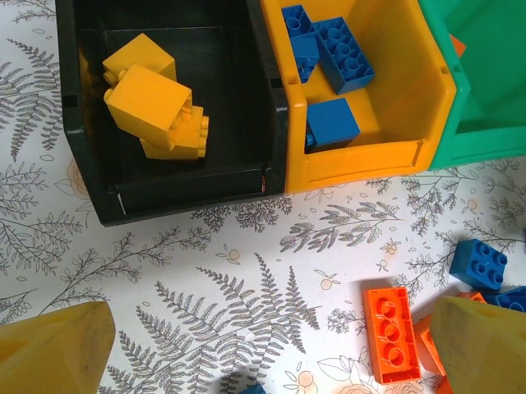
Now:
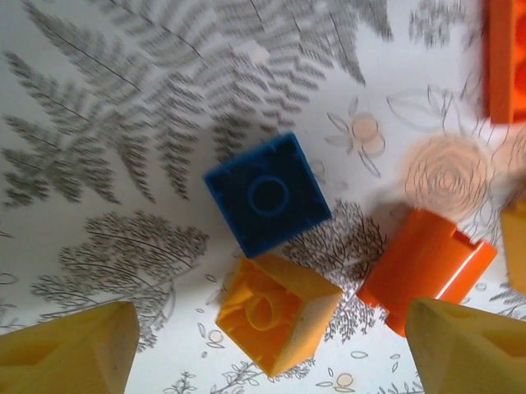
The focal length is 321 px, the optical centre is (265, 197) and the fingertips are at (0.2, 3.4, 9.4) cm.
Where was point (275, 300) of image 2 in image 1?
out of view
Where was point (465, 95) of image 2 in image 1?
[360, 360]
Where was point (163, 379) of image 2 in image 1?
out of view
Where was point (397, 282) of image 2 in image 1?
out of view
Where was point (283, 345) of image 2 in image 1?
out of view
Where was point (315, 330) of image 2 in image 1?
out of view
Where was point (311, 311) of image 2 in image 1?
out of view
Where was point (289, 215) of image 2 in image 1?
out of view
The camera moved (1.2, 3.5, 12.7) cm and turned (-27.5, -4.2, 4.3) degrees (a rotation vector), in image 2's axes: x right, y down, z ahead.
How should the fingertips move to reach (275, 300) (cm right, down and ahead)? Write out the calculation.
Match in image 1: out of view, so can't triangulate
Depth by eye ≈ 11.2 cm
Right of the camera = (x - centre x) * depth / focal length = (275 - 265) * 11.2 / 321 = 0.3 cm
Down from the camera = (y - centre y) * depth / focal length = (300 - 197) * 11.2 / 321 = 3.6 cm
Offset = (right, down, depth) - fingertips = (0.3, 3.6, 11.2) - (0.2, 3.4, 9.4) = (0.1, 0.2, 1.8) cm
Between the fingers? no
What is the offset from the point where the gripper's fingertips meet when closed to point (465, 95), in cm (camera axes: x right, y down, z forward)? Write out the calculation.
Match in image 1: (360, 360)
Lens distortion: small
With the camera's turn undone = (360, 360) rotated by (27.5, 4.2, -4.3) degrees = (380, 188)
Parallax in y = 188 - 95 = 93 px
Pixels from centre = 188 - 197 = -9 px
Depth = (focal length * move down - pixels from centre * move ahead) / parallax = (321 * 3.5 - (-9) * 12.7) / 93 = (1123.5 - (-114.3)) / 93 = 1237.8 / 93 = 13.3 cm
Right of the camera = (x - centre x) * depth / focal length = (465 - 265) * 13.3 / 321 = 8.3 cm
Down from the camera = (y - centre y) * depth / focal length = (95 - 197) * 13.3 / 321 = -4.2 cm
Offset = (right, down, depth) - fingertips = (8.3, -4.2, 13.3) - (0.2, 3.4, 9.4) = (8.1, -7.6, 3.9) cm
Between the fingers? no
